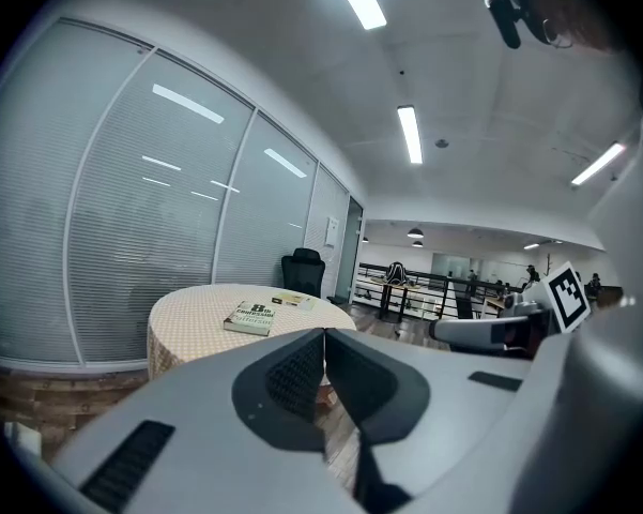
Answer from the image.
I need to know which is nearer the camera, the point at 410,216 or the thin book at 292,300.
the thin book at 292,300
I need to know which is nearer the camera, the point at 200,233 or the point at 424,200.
the point at 200,233
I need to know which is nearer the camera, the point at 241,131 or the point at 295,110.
the point at 241,131
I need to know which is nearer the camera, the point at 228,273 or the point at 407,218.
the point at 228,273
